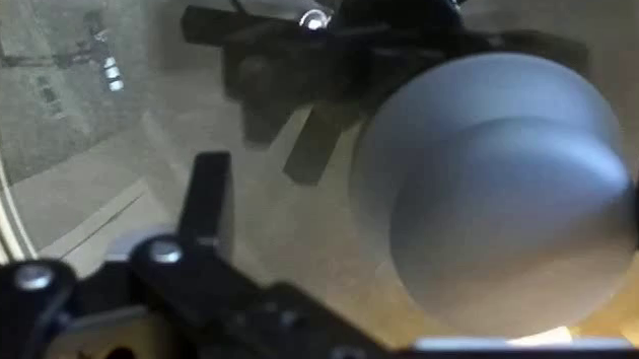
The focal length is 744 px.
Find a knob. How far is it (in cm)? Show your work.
Pixel: (512, 229)
Edge pixels: (370, 229), (624, 162)
Size in pixels = sqrt((624 - 370)^2 + (229 - 162)^2) = 263 px
Real size: about 5.5 cm
Distance from the camera = focal length * real size / size in pixels = 744 * 5.5 / 263 = 15.6 cm
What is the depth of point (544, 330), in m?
0.160
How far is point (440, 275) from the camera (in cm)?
15.7
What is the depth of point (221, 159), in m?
0.150
